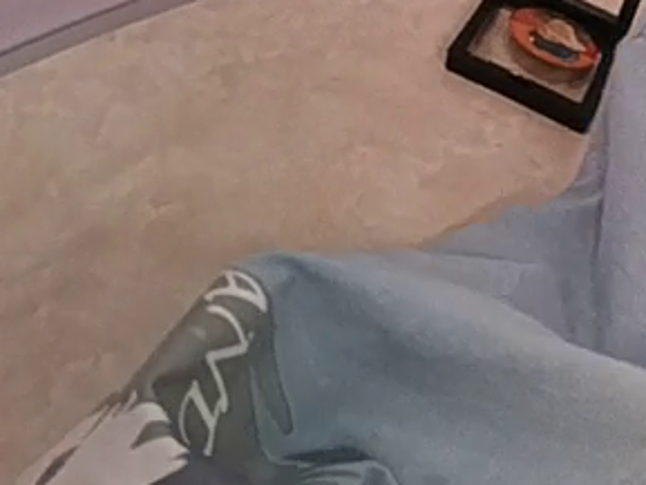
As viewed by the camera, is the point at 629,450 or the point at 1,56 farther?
the point at 1,56

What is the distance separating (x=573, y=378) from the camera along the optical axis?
194 millimetres

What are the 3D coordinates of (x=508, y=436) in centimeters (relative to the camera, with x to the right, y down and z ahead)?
(5.0, 5.0, 20.1)

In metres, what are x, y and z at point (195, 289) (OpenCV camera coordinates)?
(-0.044, 0.016, 0.269)

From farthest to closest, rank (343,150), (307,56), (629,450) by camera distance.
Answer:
(307,56)
(343,150)
(629,450)

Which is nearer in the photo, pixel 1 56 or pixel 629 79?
pixel 629 79

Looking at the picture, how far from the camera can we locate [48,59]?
1.085 ft

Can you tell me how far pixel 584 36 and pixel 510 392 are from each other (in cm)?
22.1

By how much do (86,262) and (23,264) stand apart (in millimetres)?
23

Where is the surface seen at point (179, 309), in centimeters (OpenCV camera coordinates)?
(-4.8, 2.3, 26.4)

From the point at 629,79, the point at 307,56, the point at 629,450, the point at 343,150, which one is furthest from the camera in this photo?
the point at 307,56

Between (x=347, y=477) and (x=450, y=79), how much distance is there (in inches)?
7.74

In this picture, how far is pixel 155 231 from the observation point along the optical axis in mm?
281

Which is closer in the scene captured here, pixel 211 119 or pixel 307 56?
pixel 211 119

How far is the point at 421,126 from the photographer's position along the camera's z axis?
32.5cm

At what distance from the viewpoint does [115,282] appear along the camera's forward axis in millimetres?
267

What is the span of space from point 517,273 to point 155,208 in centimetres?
13.2

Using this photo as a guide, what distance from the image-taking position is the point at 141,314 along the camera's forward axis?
0.261 m

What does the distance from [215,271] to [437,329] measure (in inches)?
4.05

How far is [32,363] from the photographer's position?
246 millimetres

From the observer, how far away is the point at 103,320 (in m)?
0.258

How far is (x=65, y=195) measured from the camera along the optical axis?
0.944ft

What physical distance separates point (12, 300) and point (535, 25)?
0.849 ft
